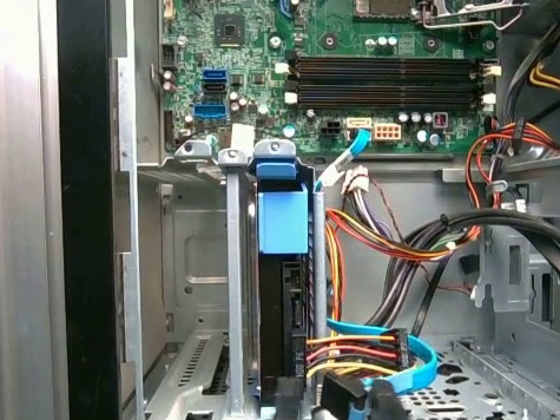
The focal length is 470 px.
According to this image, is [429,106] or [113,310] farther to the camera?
[429,106]

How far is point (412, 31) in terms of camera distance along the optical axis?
0.344 m

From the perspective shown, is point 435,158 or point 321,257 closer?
point 321,257

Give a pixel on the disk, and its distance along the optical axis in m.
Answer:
(278, 313), 0.203 m

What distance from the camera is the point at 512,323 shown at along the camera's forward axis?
327 millimetres

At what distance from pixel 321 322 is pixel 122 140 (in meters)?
0.115

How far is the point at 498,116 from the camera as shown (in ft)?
1.137

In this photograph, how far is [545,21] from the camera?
333 millimetres

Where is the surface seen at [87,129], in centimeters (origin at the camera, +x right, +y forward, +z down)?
(-7.3, 18.0, -3.1)

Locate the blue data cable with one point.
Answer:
(429, 367)

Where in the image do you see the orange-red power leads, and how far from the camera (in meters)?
(350, 352), 0.201 meters

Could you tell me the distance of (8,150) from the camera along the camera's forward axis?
357 millimetres

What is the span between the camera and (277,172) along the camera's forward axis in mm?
193

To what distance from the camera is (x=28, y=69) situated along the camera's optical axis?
0.356 m

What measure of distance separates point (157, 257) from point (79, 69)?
0.179m

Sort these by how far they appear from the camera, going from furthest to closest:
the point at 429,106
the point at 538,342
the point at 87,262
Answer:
the point at 429,106 → the point at 538,342 → the point at 87,262

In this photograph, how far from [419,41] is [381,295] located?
193 millimetres

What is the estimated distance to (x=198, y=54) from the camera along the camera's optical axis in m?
0.338

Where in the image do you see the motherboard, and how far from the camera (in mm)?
[335, 41], 341 mm

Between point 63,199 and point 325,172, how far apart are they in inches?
6.17

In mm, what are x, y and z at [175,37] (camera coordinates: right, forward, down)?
(-75, 338, -123)
